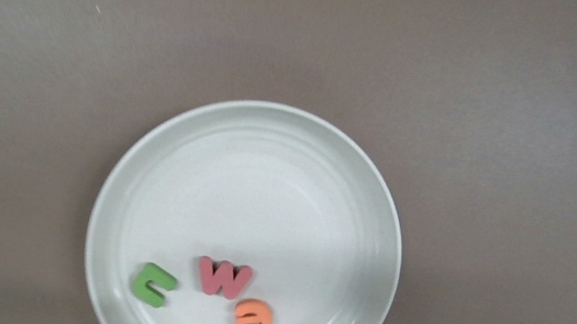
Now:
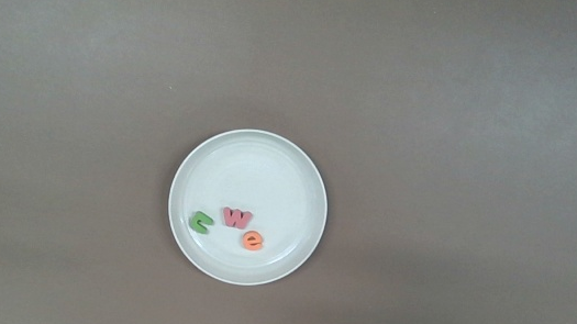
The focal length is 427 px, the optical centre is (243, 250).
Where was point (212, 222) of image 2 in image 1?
[176, 285]
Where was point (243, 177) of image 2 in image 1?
[239, 199]
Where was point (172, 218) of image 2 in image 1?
[93, 276]
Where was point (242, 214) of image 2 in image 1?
[235, 271]
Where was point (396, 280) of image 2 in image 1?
out of view
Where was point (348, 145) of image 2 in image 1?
[439, 145]
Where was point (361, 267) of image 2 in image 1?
out of view
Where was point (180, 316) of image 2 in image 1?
out of view
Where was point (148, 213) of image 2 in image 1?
[49, 265]
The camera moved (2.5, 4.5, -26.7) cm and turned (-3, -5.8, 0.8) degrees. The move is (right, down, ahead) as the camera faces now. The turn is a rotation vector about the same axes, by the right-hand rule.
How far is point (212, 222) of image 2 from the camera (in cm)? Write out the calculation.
Same point in image 1: (176, 285)
Lens distortion: small
Without the rotation = (176, 285) rotated by (3, 5.8, -0.8) degrees = (220, 263)
Disparity in y = 263 - 222 = 41 px
Pixels from centre = 263 - 250 = 13 px
Depth = (focal length · move down - pixels from centre · move ahead) / disparity = (427 · 4.5 - 13 · (-26.7)) / 41 = (1921.5 - (-347.1)) / 41 = 2268.6 / 41 = 55.3 cm
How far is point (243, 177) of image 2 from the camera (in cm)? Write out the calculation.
Same point in image 1: (239, 199)
Lens distortion: small
Without the rotation = (239, 199) rotated by (3, 5.8, -0.8) degrees = (282, 176)
Disparity in x = 282 - 243 = 39 px
Pixels from centre = 282 - 243 = 39 px
Depth = (focal length · move right - pixels from centre · move ahead) / disparity = (427 · 2.5 - 39 · (-26.7)) / 39 = (1067.5 - (-1041.3)) / 39 = 2108.8 / 39 = 54.1 cm
